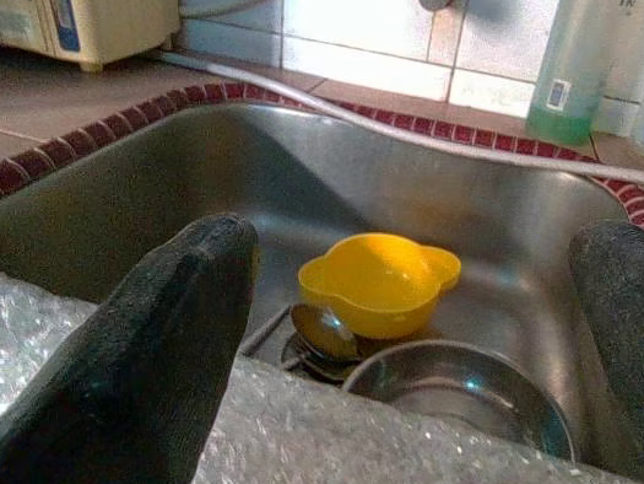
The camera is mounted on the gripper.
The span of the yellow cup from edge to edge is 4.3 inches.
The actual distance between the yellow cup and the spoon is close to 2.7 inches.
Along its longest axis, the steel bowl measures 5.8 inches.
